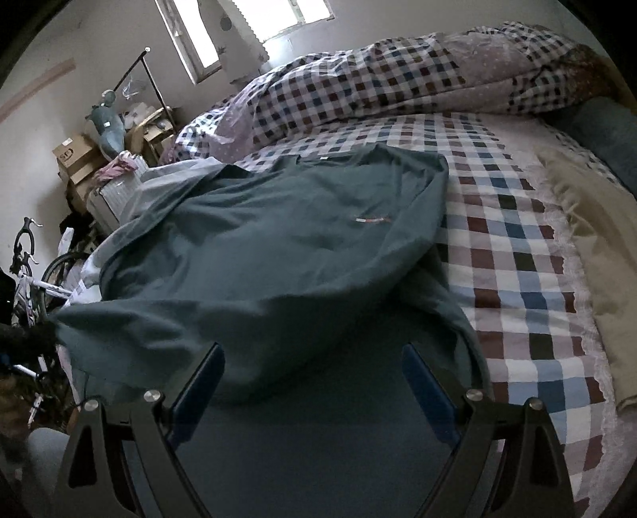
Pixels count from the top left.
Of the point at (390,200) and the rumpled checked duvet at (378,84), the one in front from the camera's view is the point at (390,200).
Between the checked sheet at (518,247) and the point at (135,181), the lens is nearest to the checked sheet at (518,247).
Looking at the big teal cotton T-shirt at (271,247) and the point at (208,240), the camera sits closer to the big teal cotton T-shirt at (271,247).
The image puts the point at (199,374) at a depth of 83 mm.
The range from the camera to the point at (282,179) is 422 mm.
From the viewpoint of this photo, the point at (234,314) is 180 mm away.
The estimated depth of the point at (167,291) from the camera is 287 mm.
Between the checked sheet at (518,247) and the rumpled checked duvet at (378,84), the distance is 567 mm.
